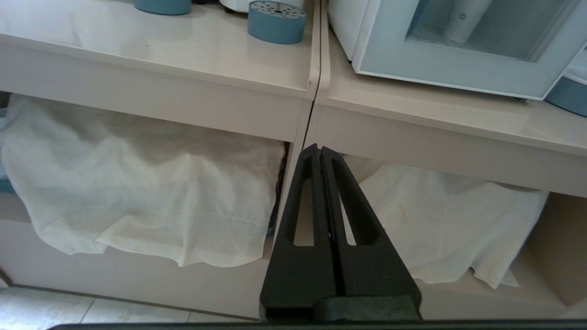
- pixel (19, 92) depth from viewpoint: 49.9 centimetres
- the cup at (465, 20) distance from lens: 59.9 centimetres
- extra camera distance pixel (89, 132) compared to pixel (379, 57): 24.6 centimetres
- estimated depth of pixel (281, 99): 47.2 centimetres
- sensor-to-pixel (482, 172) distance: 53.5 centimetres
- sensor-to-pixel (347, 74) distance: 53.6 centimetres
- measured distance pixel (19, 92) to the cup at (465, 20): 82.7 centimetres
